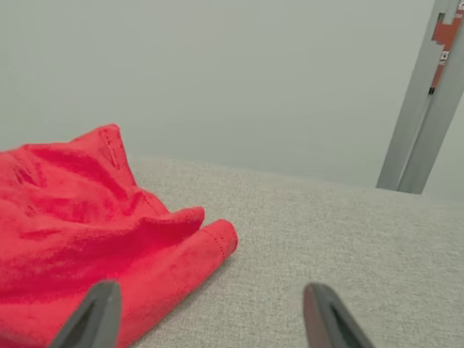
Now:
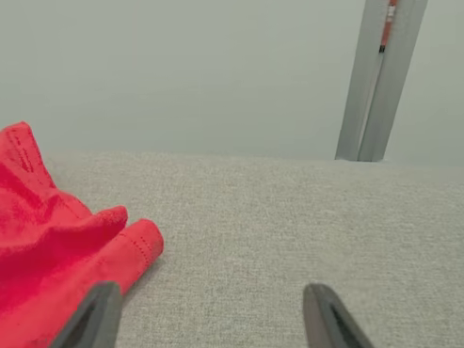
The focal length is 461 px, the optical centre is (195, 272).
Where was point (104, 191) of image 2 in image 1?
[175, 193]
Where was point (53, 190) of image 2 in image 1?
[135, 187]
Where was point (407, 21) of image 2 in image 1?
[458, 66]
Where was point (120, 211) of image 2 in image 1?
[199, 211]
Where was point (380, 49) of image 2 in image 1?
[430, 90]
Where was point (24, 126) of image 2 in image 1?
[114, 128]
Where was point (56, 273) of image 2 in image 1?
[144, 258]
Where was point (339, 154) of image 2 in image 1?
[380, 185]
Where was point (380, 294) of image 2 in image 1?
[428, 309]
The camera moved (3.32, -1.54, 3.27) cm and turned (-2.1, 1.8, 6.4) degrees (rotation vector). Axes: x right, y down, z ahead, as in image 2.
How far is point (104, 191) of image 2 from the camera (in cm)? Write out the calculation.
Match in image 1: (175, 193)
Lens distortion: small
With the camera's turn undone = (175, 193) rotated by (2.1, -1.8, -6.4) degrees = (151, 179)
Shift in x = 151 - 104 = 47 px
Pixels from centre = 151 - 195 = -44 px
Depth = (focal length * move right - pixels from centre * move ahead) / shift = (461 * 3.32 - (-44) * 3.27) / 47 = (1530.52 - (-143.88)) / 47 = 1674.4 / 47 = 35.6 cm
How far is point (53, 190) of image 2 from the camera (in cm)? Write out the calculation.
Match in image 1: (135, 187)
Lens distortion: small
With the camera's turn undone = (135, 187) rotated by (2.1, -1.8, -6.4) degrees = (110, 177)
Shift in x = 110 - 53 = 57 px
Pixels from centre = 110 - 195 = -85 px
Depth = (focal length * move right - pixels from centre * move ahead) / shift = (461 * 3.32 - (-85) * 3.27) / 57 = (1530.52 - (-277.95)) / 57 = 1808.47 / 57 = 31.7 cm
